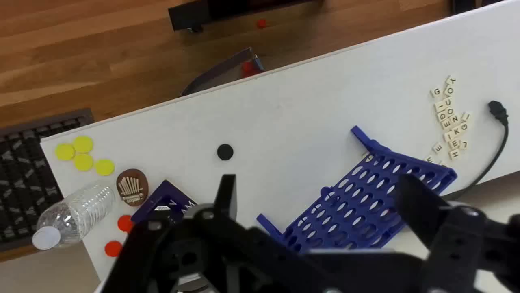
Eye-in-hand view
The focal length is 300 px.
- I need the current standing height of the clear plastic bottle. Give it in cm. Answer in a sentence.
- It's 18.1 centimetres tall.
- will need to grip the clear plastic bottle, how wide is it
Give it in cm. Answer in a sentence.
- I'd say 6.2 centimetres.
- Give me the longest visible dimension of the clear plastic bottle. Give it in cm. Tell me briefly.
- About 15.5 centimetres.
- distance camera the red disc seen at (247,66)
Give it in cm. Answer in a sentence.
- It's roughly 94.4 centimetres from the lens.
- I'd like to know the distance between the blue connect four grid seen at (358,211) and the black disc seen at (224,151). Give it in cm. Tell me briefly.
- About 27.0 centimetres.
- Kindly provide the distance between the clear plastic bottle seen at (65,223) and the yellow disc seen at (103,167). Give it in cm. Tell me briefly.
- About 16.1 centimetres.
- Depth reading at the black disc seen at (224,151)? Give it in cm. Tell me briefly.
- Close to 58.1 centimetres.
